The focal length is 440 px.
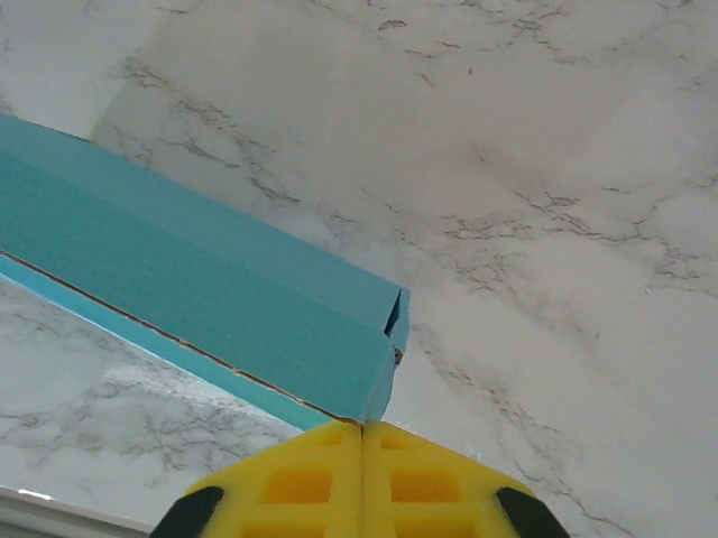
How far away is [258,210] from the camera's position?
24.6cm

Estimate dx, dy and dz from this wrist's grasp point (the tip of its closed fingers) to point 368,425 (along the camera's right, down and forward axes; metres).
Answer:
(0.001, -0.006, -0.007)

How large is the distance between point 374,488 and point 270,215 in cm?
19.8

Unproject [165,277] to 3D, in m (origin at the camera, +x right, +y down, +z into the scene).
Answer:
(-0.051, 0.001, 0.117)

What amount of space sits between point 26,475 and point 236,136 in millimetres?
241

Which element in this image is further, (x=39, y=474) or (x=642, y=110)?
(x=39, y=474)

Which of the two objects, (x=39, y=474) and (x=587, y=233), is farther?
(x=39, y=474)

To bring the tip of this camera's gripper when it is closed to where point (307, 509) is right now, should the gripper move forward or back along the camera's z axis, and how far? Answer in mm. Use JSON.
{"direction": "back", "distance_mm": 34}

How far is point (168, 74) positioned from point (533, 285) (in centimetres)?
23.2

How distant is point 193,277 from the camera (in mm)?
118

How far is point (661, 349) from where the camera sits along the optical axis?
237mm

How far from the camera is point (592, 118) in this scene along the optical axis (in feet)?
0.758

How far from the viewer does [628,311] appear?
0.237 meters

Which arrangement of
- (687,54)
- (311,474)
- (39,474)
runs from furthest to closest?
(39,474) → (687,54) → (311,474)

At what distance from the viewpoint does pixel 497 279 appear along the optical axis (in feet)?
0.788

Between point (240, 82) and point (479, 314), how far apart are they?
7.19 inches

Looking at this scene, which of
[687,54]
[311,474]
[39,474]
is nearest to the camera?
[311,474]

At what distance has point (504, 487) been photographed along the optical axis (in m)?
0.064

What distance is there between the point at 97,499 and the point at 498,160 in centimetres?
30.7

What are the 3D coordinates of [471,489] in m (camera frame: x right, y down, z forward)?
(0.016, 0.031, 0.064)

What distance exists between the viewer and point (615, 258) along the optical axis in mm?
235

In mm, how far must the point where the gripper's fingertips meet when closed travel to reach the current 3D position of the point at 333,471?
25

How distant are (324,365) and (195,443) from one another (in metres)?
0.199

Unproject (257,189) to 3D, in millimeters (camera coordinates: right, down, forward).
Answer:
(-56, -46, 245)

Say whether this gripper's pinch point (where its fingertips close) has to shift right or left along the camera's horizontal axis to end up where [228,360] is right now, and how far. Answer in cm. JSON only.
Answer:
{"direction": "left", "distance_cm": 2.9}

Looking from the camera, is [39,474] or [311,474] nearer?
[311,474]

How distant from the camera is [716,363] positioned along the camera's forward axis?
23.6 cm
